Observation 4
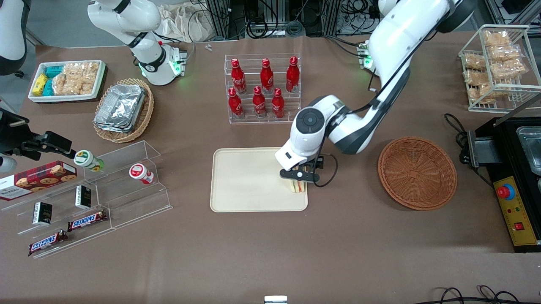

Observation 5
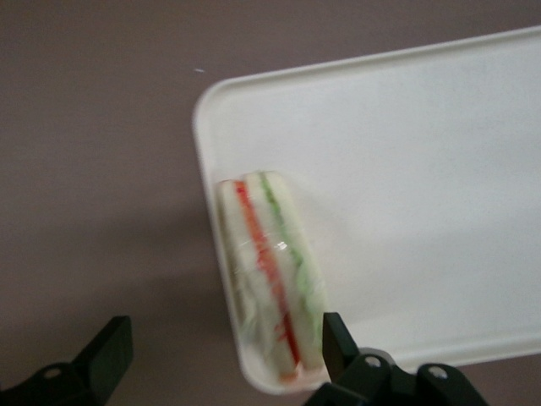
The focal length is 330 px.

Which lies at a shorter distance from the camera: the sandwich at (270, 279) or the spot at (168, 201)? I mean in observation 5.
Of the sandwich at (270, 279) and the spot at (168, 201), the one in front from the camera's view is the sandwich at (270, 279).
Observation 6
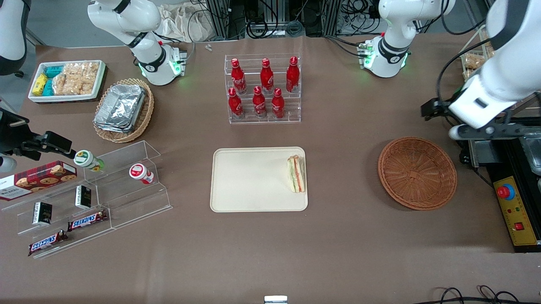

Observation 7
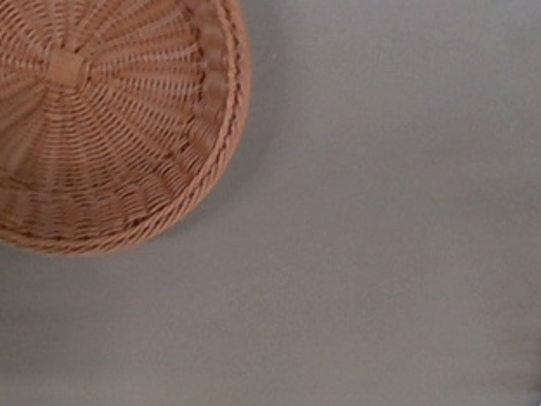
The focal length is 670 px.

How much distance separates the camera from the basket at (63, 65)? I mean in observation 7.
The z-distance from the camera to the basket at (63, 65) is 52.7 cm.
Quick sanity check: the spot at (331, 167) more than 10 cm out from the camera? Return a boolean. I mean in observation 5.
true
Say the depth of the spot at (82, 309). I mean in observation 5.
The z-distance from the camera to the spot at (82, 309) is 28.8 cm.
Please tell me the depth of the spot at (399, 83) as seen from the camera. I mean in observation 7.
The estimated depth of the spot at (399, 83) from the camera is 56.4 cm.
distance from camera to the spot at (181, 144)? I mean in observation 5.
The distance between the lens and the spot at (181, 144) is 26.8 cm.
